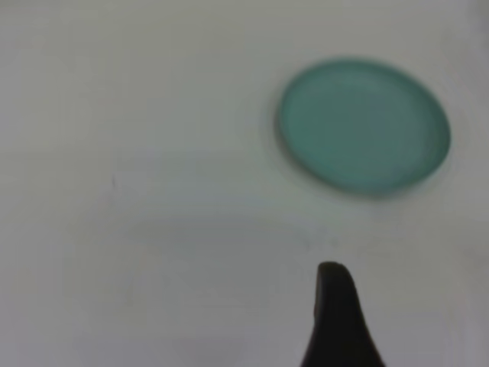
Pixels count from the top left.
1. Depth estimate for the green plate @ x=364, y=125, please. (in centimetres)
55.3
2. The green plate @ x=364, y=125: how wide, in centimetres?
19.4
